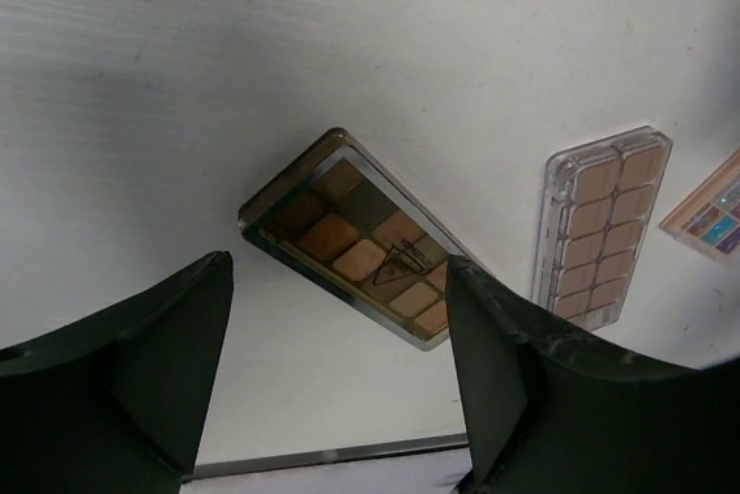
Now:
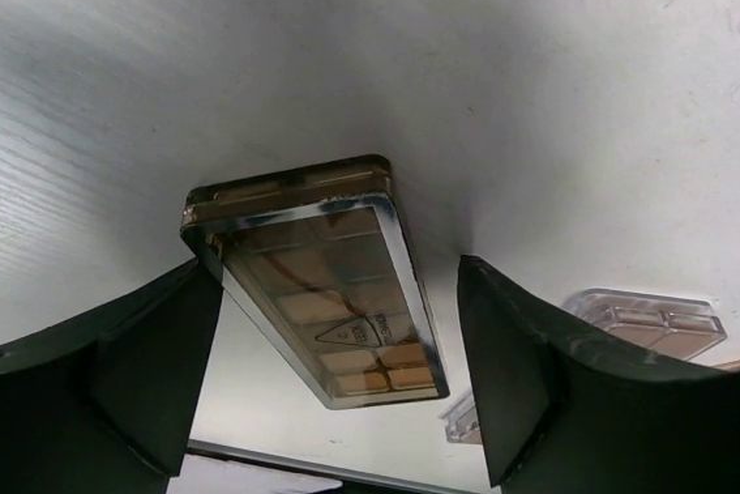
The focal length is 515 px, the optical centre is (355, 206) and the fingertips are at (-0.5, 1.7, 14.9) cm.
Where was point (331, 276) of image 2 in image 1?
[356, 229]
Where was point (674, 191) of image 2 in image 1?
[547, 56]
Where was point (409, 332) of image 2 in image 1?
[440, 251]
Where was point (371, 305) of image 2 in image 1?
[396, 238]
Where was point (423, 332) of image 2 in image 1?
[449, 247]
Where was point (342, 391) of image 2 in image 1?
[428, 332]
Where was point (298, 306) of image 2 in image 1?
[349, 265]
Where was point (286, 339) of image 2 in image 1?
[361, 299]
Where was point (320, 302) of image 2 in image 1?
[362, 254]
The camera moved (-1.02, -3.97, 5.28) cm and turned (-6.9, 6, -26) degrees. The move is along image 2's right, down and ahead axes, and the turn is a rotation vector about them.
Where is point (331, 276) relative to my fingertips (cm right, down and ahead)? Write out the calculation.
Same point in image 1: (356, 229)
Lens distortion: small
Corrected for the turn = (356, 229) rotated by (6.9, -6, 26) degrees = (307, 155)
Disparity in y = 155 - 276 = -121 px
Pixels from centre = 155 - 206 = -51 px
Depth = (focal length * move down - pixels from centre * move ahead) / disparity = (515 * (-3.97) - (-51) * 5.28) / (-121) = (-2044.55 - (-269.28)) / (-121) = -1775.27 / (-121) = 14.7 cm
Right of the camera = (x - centre x) * depth / focal length = (331 - 355) * 14.7 / 515 = -0.7 cm
Down from the camera = (y - centre y) * depth / focal length = (276 - 206) * 14.7 / 515 = 2.0 cm
From the fingertips = (right, down, depth) - fingertips = (-0.7, 2.0, 14.7) - (-0.5, 1.7, 14.9) = (-0.2, 0.3, -0.2) cm
Between the fingers? yes
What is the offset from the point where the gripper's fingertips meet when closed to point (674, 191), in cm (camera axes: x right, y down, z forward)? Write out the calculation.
Same point in image 1: (547, 56)
Lens distortion: small
Corrected for the turn = (547, 56) rotated by (6.9, -6, 26) degrees = (553, 84)
Disparity in x = 553 - 674 = -121 px
Pixels from centre = 553 - 355 = 198 px
Depth = (focal length * move right - pixels from centre * move ahead) / disparity = (515 * (-1.02) - 198 * 5.28) / (-121) = (-525.3 - 1045.44) / (-121) = -1570.74 / (-121) = 13.0 cm
Right of the camera = (x - centre x) * depth / focal length = (674 - 355) * 13.0 / 515 = 8.1 cm
Down from the camera = (y - centre y) * depth / focal length = (191 - 206) * 13.0 / 515 = -0.4 cm
From the fingertips = (right, down, depth) - fingertips = (8.1, -0.4, 13.0) - (-0.5, 1.7, 14.9) = (8.6, -2.1, -1.9) cm
Between the fingers? no
